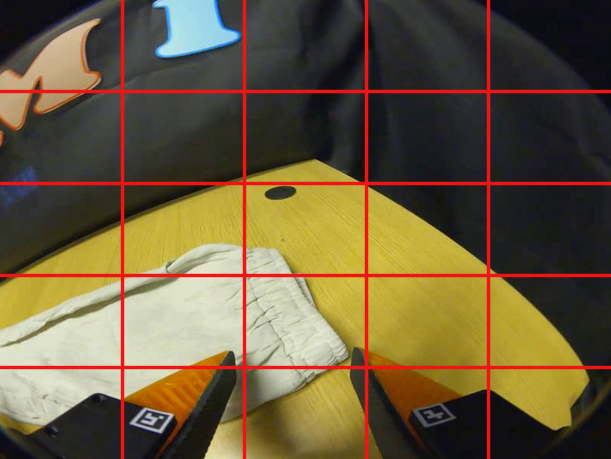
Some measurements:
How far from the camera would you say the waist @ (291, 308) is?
18.8cm.
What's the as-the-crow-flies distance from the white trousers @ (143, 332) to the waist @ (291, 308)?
14.4cm.
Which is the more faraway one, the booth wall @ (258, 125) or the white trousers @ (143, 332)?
The booth wall.
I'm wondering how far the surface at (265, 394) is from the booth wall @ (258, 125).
54.6cm.
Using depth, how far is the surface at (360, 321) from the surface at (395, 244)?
12.3cm.
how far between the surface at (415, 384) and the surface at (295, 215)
29.3cm.
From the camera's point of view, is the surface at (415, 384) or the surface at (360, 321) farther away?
The surface at (360, 321).
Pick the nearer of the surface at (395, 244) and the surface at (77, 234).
The surface at (395, 244).
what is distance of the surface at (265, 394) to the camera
13.1cm.
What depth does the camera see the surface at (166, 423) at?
5.0cm.
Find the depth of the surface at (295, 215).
35.3cm.
